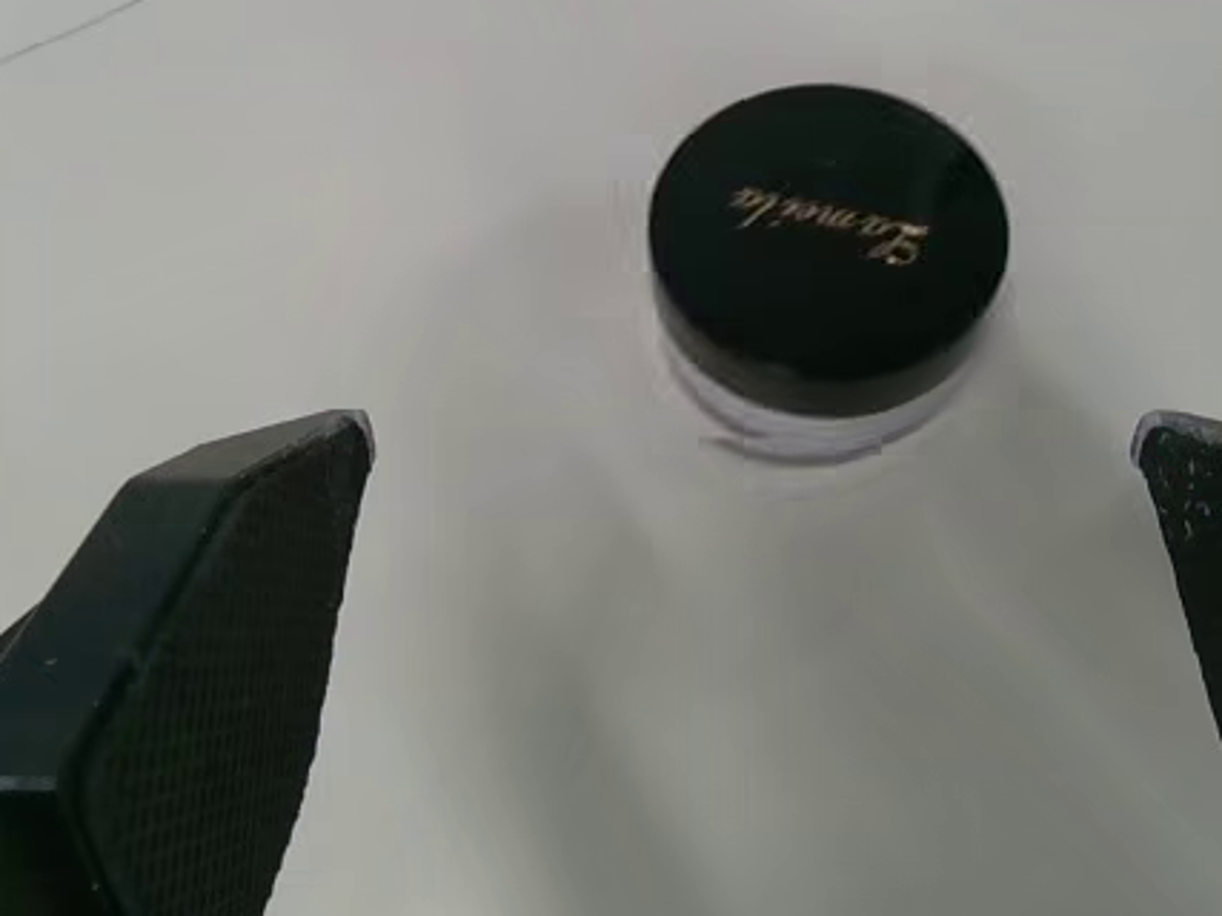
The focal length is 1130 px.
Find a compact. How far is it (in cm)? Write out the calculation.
Location: (828, 218)
Edge pixels: (829, 87), (829, 459)
Apparent size = 459 − 87 = 372 px
Actual size ≈ 5.6 cm
Distance from the camera = focal length × actual size ÷ apparent size = 1130 × 5.6 ÷ 372 = 17.0 cm
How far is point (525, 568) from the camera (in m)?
0.166
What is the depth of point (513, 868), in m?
0.142
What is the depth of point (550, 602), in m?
0.163
